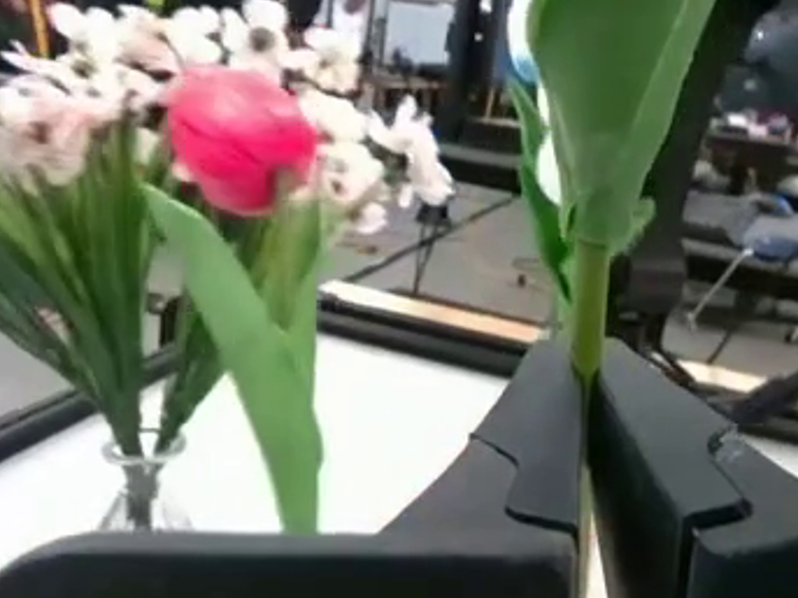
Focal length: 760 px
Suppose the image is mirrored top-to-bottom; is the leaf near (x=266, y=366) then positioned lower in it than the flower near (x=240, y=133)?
No.
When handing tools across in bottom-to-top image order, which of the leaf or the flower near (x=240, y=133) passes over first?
The leaf.
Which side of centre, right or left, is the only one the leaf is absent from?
Right.
